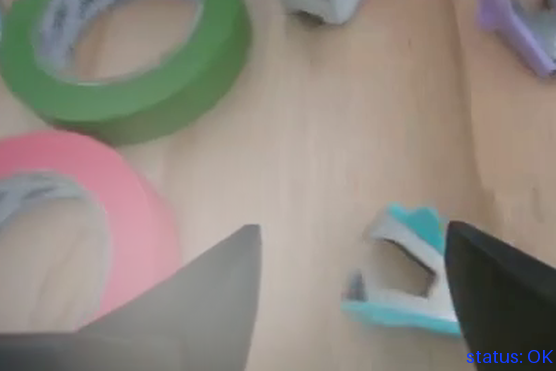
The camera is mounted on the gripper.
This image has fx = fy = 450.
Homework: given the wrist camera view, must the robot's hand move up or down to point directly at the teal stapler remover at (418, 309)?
down
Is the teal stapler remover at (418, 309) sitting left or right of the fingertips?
right
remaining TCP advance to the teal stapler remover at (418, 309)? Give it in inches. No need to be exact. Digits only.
1
